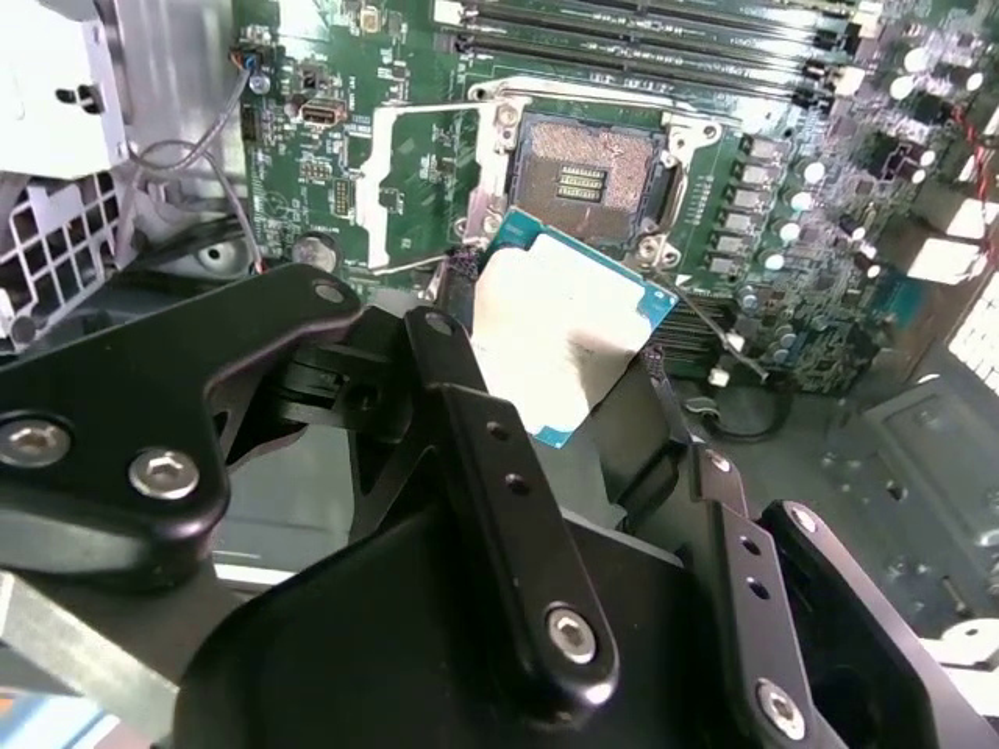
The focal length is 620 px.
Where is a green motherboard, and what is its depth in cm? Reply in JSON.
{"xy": [737, 147], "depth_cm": 25.2}
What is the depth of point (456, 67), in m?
0.239
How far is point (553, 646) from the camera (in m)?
0.060
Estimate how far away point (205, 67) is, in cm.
25.5
